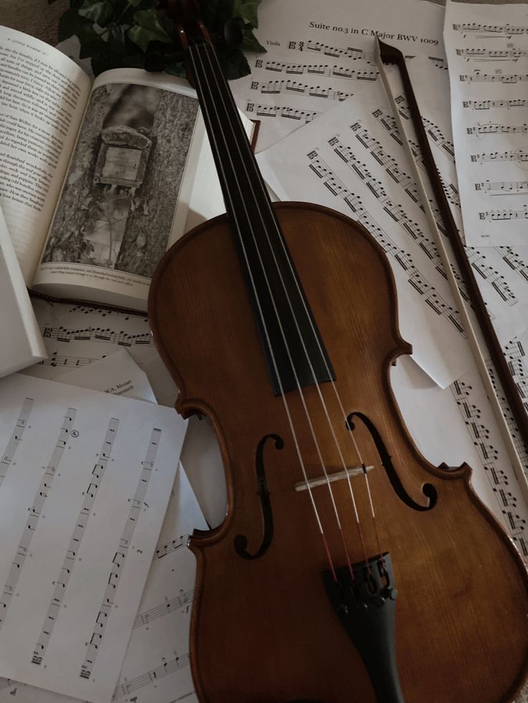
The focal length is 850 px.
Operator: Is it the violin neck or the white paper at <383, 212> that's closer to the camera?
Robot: That's the violin neck.
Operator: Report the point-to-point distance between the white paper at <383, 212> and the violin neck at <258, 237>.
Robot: It's about 16.5 cm.
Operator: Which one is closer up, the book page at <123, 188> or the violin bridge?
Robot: The closer one is the violin bridge.
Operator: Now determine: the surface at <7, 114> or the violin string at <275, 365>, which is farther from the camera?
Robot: The surface at <7, 114>, I'd say.
